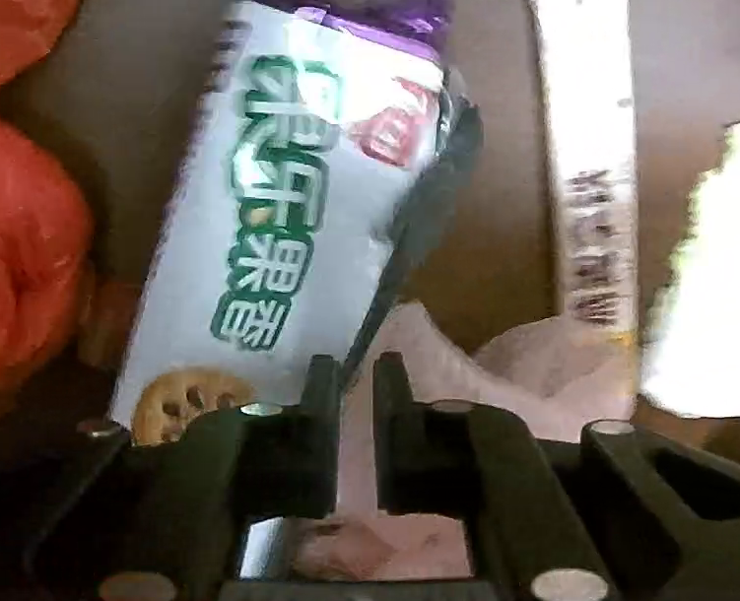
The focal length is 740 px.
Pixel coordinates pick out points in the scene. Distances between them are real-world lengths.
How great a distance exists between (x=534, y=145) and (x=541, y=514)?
169 millimetres

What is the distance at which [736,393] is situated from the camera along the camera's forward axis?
10.13 inches

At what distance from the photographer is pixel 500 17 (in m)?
0.21

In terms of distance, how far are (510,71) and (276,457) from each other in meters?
0.16

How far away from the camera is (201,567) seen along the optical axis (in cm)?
6.6

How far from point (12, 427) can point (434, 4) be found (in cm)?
19.3

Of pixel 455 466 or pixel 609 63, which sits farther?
pixel 609 63

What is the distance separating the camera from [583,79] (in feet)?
0.70

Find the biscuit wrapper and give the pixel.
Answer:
(284,192)

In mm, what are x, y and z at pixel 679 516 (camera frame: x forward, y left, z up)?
(72, -33, -24)

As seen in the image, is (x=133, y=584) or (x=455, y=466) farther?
(x=455, y=466)

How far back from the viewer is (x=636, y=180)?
0.23 metres

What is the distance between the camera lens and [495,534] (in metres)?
0.07

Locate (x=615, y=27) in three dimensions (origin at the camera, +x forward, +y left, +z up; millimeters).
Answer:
(211, -78, 84)

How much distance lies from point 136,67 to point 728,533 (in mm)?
187

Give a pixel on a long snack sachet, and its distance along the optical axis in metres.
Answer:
[589, 133], 0.219 metres

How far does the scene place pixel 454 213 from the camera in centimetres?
22.7

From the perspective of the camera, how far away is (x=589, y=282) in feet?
0.77
